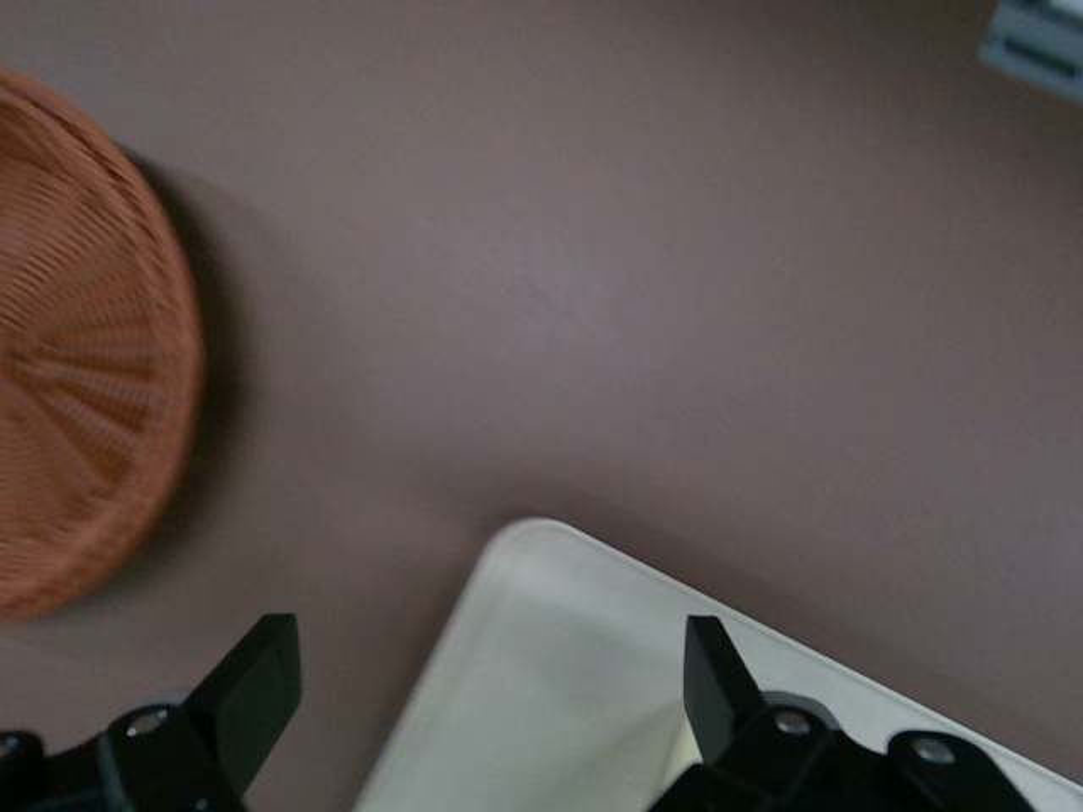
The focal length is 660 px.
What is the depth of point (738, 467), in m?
0.359
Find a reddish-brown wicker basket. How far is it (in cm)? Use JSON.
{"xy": [98, 322], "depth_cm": 36.9}
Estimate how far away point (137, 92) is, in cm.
37.6
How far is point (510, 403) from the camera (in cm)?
36.7
